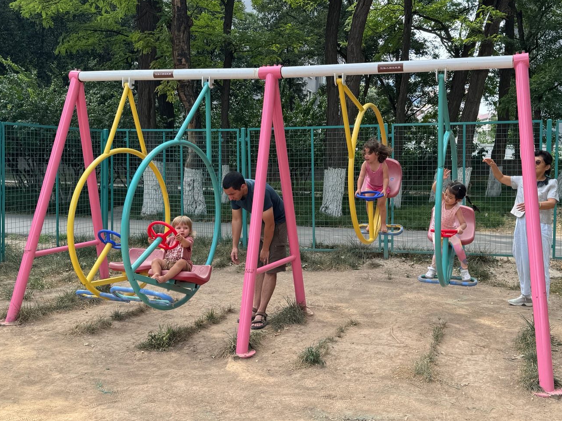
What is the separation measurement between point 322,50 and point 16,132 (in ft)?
37.7

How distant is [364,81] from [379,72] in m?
17.8

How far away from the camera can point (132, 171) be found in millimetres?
14491

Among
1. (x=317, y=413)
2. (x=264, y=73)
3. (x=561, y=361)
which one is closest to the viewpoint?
(x=317, y=413)

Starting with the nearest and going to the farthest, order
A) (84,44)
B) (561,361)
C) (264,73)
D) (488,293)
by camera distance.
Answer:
(561,361)
(264,73)
(488,293)
(84,44)

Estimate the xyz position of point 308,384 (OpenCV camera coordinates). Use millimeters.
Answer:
(227, 1370, 4725)

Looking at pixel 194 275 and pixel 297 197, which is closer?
pixel 194 275

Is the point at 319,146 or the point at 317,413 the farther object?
the point at 319,146

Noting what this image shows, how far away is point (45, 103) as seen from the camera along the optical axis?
1651 cm

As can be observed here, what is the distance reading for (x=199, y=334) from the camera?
6.14 m

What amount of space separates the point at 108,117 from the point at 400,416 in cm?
1503

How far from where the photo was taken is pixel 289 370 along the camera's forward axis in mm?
5045

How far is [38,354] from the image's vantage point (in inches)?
220

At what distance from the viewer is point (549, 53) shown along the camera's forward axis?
1987 centimetres

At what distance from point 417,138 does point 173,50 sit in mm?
5830

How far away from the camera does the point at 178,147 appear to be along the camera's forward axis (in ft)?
47.7

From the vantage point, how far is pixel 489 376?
4829 mm

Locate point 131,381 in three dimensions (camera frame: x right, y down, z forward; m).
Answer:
(-1.19, 1.37, 4.90)

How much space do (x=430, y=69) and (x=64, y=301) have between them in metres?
5.05

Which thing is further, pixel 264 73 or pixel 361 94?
pixel 361 94

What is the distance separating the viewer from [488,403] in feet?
14.1

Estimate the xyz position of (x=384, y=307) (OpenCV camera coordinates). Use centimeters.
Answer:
(125, 116, 709)

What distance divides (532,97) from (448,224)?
12610 millimetres
